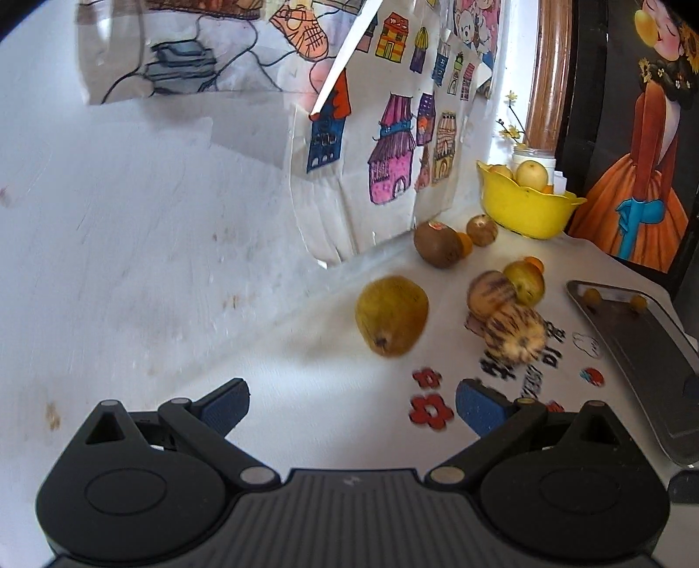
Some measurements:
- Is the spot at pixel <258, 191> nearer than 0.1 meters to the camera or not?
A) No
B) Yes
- A
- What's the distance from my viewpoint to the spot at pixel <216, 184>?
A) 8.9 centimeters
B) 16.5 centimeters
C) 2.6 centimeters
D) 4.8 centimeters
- B
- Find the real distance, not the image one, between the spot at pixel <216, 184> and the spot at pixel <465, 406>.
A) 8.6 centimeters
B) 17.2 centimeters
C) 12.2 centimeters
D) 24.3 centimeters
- B
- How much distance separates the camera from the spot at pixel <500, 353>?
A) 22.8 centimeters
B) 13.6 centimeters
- A
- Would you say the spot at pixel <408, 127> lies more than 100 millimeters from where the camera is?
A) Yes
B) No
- A
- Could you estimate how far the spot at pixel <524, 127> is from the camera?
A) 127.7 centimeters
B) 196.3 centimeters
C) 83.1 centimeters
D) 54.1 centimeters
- D
